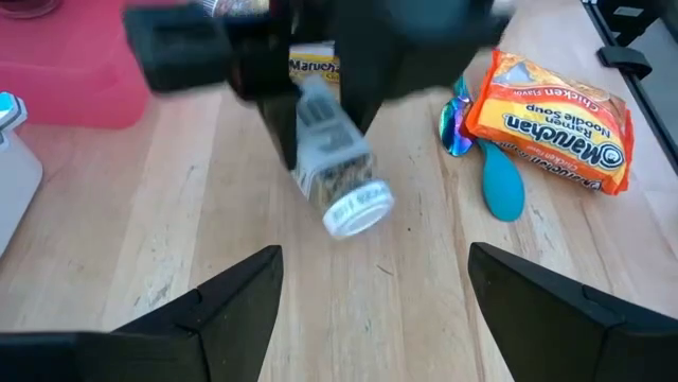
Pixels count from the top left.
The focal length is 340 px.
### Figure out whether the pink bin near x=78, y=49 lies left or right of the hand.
left

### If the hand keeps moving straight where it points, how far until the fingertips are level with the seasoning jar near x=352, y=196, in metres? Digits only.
0.083

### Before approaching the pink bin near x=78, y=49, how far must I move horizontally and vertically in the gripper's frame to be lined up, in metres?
left 0.244, then up 0.073

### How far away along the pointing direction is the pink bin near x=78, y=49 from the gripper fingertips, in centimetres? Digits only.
22.8

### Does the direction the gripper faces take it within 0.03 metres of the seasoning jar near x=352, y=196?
Yes.

